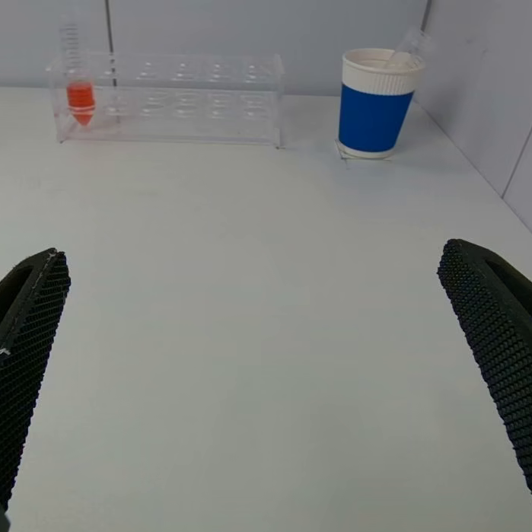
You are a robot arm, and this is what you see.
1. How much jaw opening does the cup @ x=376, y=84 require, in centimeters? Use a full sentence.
The true width of the cup @ x=376, y=84 is 6 cm.
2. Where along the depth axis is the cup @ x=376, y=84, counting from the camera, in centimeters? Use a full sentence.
Along the camera's viewing axis, the cup @ x=376, y=84 is 45 cm out.
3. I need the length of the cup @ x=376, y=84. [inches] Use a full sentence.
From one end to the other, the cup @ x=376, y=84 is roughly 4 in.
